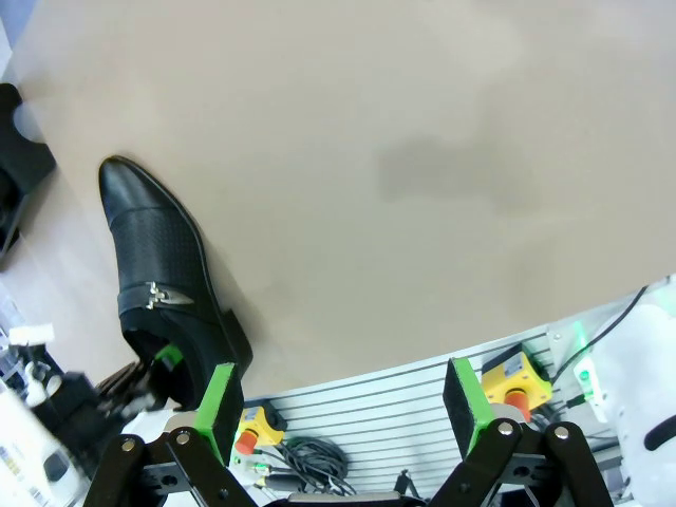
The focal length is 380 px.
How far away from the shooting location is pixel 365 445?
685 millimetres

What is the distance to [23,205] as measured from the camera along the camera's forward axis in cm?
37.4

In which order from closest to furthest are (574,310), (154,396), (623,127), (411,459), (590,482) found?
(590,482) < (623,127) < (574,310) < (154,396) < (411,459)

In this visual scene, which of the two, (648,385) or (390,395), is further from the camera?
(390,395)

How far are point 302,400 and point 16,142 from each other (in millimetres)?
620

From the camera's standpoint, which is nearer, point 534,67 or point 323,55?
point 534,67

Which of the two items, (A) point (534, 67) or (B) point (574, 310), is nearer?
(A) point (534, 67)

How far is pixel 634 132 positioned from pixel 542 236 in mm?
115

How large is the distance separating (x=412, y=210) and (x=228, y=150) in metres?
0.166

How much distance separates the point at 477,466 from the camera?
73mm

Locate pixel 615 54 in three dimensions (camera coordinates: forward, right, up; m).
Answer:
(0.194, 0.199, 0.149)

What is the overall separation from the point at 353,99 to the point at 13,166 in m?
0.409

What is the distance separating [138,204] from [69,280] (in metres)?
0.292

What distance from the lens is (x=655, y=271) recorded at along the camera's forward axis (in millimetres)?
256

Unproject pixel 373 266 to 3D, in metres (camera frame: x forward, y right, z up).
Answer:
(0.335, 0.031, -0.005)

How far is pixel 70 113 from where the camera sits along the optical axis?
34.7 cm

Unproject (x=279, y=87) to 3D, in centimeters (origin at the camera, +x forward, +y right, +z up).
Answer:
(27.9, -4.6, 13.7)

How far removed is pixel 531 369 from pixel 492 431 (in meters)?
0.430

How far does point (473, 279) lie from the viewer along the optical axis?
1.027 feet

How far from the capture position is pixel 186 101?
30.6 cm

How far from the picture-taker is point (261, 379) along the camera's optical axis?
0.455 meters

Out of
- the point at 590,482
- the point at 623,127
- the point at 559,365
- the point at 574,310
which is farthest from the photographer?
the point at 559,365

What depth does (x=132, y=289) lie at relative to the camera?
32.4 cm
